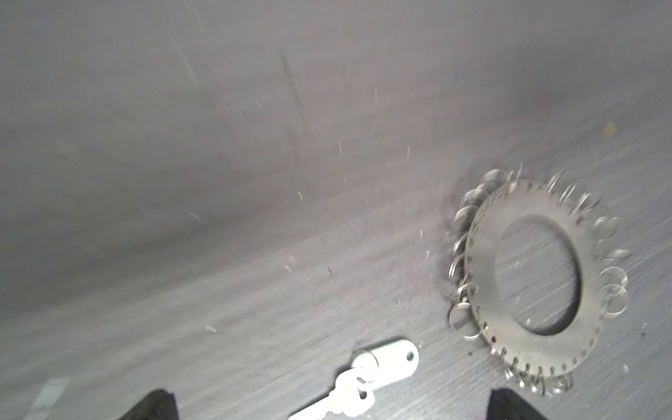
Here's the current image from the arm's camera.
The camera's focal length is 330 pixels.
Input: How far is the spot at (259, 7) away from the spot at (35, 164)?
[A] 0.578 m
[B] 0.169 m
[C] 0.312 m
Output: [B] 0.169 m
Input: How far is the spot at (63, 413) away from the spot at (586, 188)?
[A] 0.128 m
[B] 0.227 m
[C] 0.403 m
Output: [C] 0.403 m
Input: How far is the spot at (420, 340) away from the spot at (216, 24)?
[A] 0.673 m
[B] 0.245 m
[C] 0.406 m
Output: [B] 0.245 m
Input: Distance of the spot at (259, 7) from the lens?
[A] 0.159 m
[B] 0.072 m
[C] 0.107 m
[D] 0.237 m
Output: [D] 0.237 m
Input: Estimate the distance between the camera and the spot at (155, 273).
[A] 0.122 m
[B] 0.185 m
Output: [B] 0.185 m
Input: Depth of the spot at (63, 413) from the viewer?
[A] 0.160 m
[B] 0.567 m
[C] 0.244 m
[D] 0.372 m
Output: [A] 0.160 m
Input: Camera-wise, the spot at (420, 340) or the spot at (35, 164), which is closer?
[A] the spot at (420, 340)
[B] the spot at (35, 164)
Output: [B] the spot at (35, 164)
